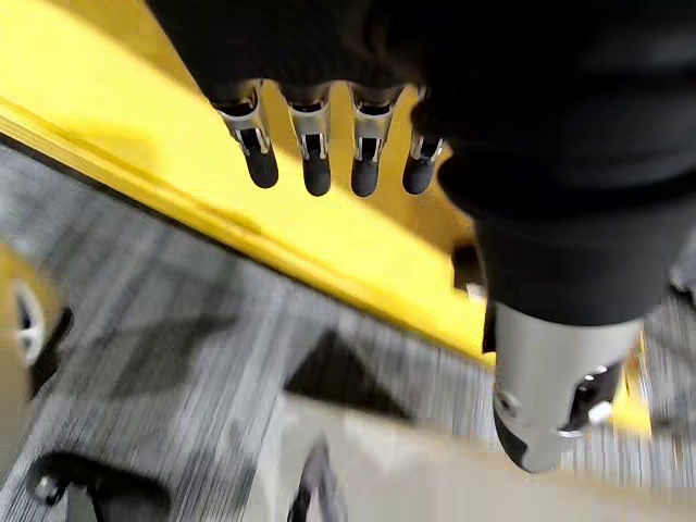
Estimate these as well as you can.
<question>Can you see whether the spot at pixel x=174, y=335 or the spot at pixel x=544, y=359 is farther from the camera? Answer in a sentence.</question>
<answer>As for the spot at pixel x=174, y=335 and the spot at pixel x=544, y=359, the farther away is the spot at pixel x=174, y=335.</answer>
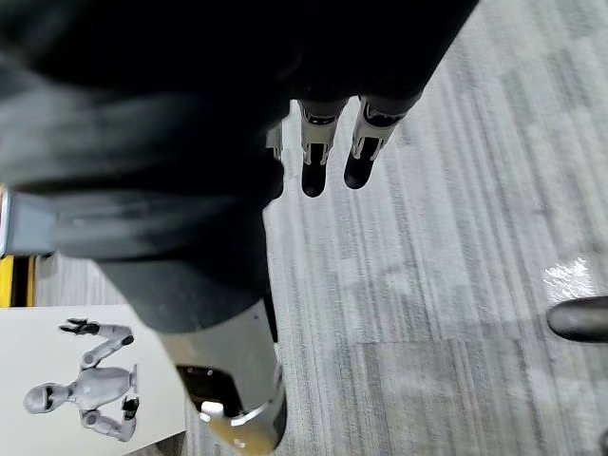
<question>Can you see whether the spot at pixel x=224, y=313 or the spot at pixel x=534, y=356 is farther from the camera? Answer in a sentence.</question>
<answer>As for the spot at pixel x=224, y=313 and the spot at pixel x=534, y=356, the farther away is the spot at pixel x=534, y=356.</answer>
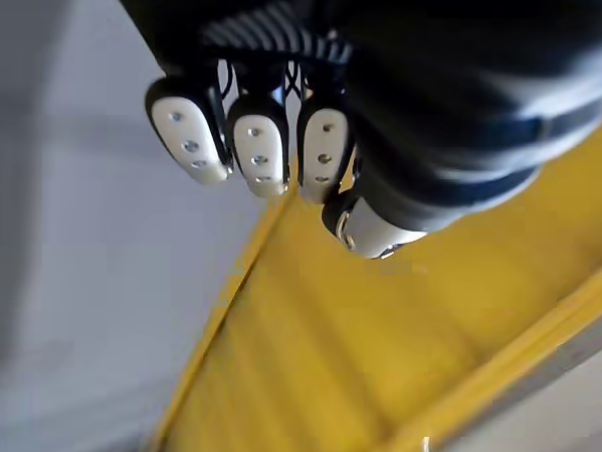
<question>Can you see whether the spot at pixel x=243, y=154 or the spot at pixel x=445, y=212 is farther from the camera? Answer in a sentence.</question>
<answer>As for the spot at pixel x=243, y=154 and the spot at pixel x=445, y=212, the farther away is the spot at pixel x=243, y=154.</answer>
